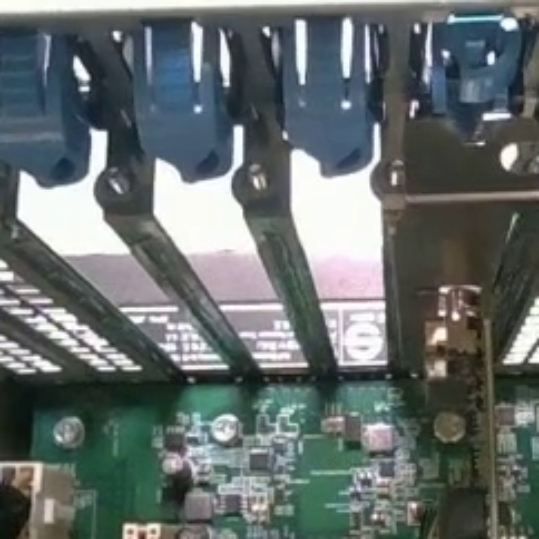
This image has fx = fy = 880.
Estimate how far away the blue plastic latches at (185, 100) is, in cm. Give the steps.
Physical size ≈ 1.2 cm
Endpoints: (137, 105), (226, 96)
Apparent size = √((226 − 137)² + (105 − 96)²) = 89 px
Distance from the camera = focal length × physical size / apparent size = 880 × 1.2 / 89 = 11.9 cm
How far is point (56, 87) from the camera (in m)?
0.117
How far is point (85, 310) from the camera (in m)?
0.173
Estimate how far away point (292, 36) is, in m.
0.115
